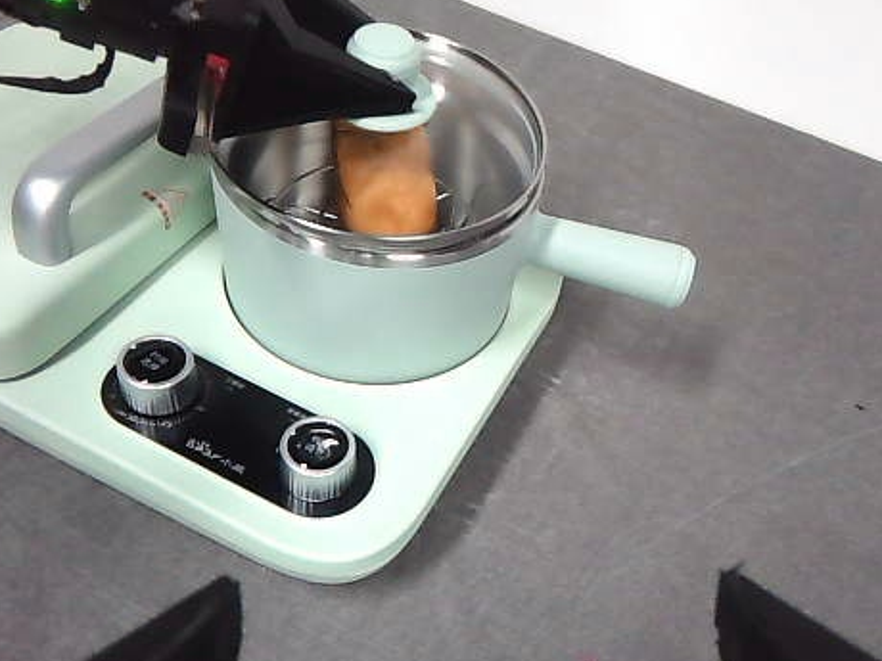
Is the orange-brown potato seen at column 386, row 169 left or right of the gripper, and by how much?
Left 4.2 cm

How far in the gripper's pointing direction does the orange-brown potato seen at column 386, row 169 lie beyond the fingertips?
Approx. 30.7 cm

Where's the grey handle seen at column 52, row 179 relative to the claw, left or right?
Left

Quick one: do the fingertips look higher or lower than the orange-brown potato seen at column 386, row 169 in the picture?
Lower

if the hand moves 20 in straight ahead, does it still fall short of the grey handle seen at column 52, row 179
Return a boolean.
False

